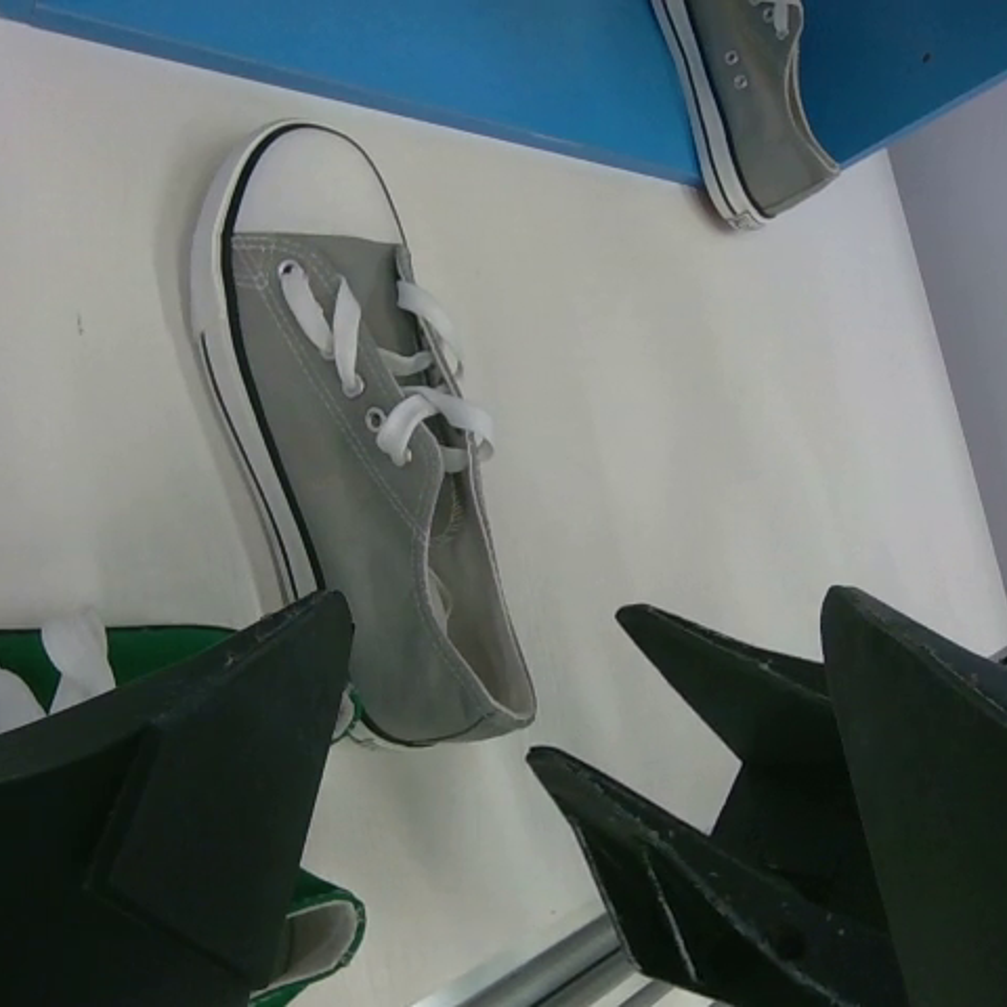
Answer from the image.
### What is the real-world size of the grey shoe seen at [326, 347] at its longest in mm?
238 mm

